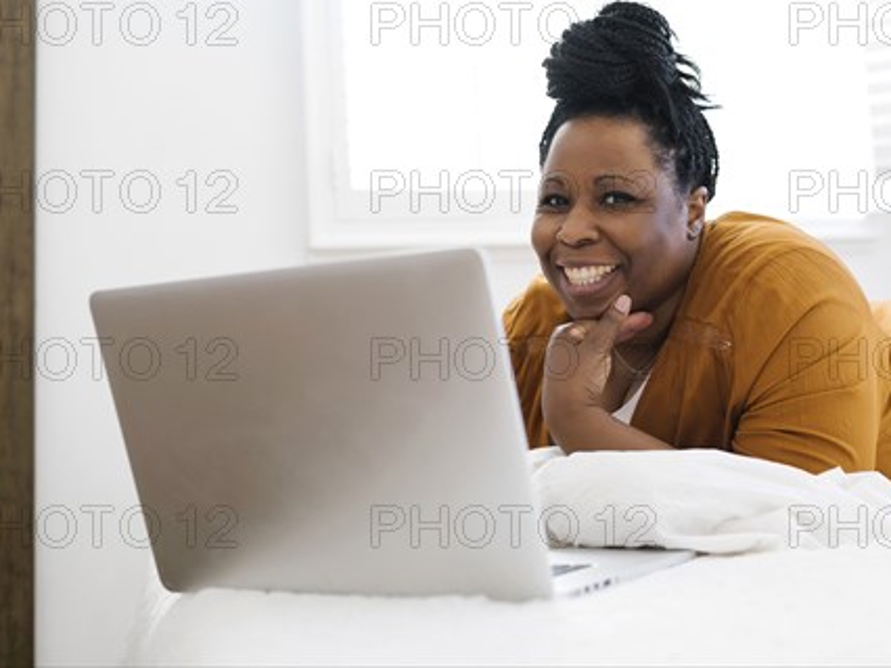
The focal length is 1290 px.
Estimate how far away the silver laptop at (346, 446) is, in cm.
85.1
